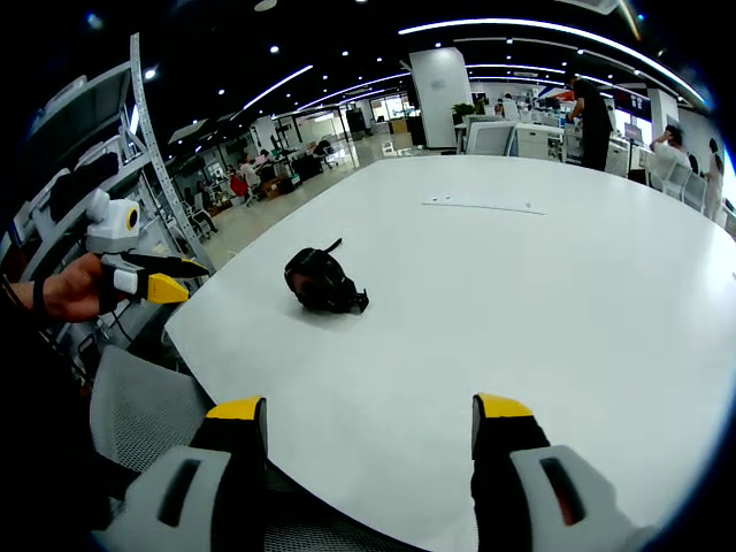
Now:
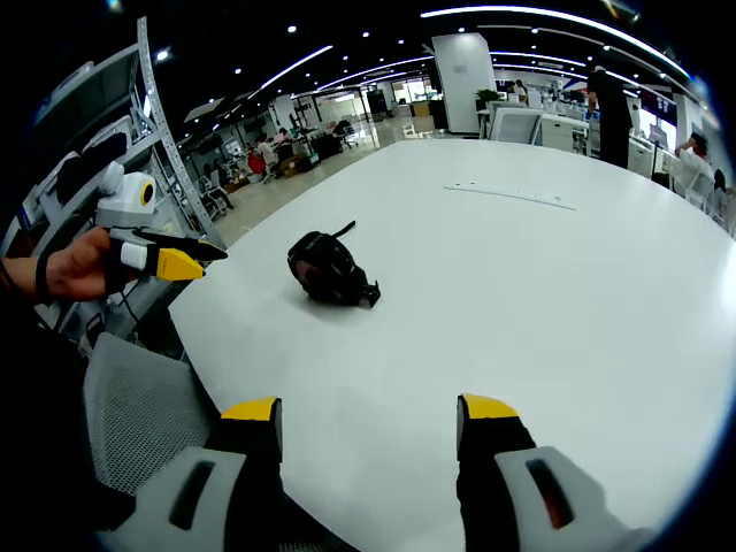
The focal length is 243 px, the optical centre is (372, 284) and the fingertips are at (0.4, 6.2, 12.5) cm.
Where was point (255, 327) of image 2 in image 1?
[253, 337]
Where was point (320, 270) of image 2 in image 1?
[316, 282]
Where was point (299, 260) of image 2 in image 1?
[296, 273]
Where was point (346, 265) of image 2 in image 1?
[338, 276]
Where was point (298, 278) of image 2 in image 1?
[294, 290]
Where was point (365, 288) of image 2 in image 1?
[354, 296]
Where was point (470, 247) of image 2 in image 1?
[452, 256]
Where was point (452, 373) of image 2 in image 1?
[447, 375]
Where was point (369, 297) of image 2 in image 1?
[359, 304]
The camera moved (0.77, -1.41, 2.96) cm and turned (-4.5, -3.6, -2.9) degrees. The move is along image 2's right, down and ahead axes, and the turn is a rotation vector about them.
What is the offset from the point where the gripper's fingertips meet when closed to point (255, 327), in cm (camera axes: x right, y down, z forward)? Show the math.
In image 1: (253, 337)
Lens distortion: too large to triangulate
Depth ~ 31.3 cm
Right of the camera ~ -16.5 cm
Down from the camera ~ 6.1 cm
From the fingertips = (right, down, depth) - fingertips = (-16.5, 6.1, 31.3) - (0.4, 6.2, 12.5) = (-16.9, -0.1, 18.8) cm
Between the fingers? no
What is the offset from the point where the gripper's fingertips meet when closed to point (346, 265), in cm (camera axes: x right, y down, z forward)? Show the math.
In image 1: (338, 276)
Lens distortion: small
Without the rotation = (338, 276) rotated by (4.5, 3.6, 2.9) degrees = (354, 256)
Parallax in y = 256 - 265 = -9 px, too small to triangulate
Depth ~ 27.5 cm
Right of the camera = (x - centre x) * depth / focal length = (346 - 372) * 27.5 / 243 = -2.9 cm
Down from the camera = (y - centre y) * depth / focal length = (265 - 284) * 27.5 / 243 = -2.2 cm
From the fingertips = (right, down, depth) - fingertips = (-2.9, -2.2, 27.5) - (0.4, 6.2, 12.5) = (-3.3, -8.4, 15.0) cm
Between the fingers? no
